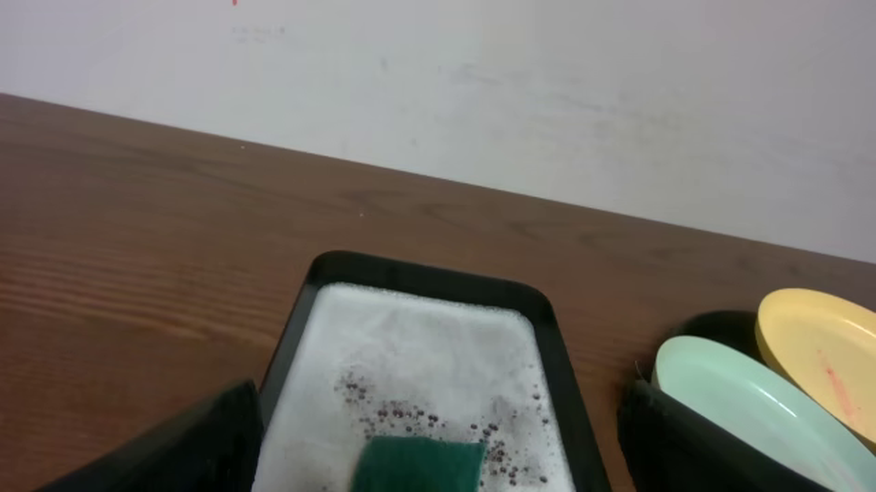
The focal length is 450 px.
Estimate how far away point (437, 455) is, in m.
0.23
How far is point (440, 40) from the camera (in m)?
0.51
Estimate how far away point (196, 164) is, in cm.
48.1
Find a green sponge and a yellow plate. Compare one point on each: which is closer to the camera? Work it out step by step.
Green sponge: pixel (405, 463), depth ≈ 22.6 cm
Yellow plate: pixel (816, 328), depth ≈ 43.9 cm
Depths: 22.6 < 43.9
Closer to the camera: green sponge
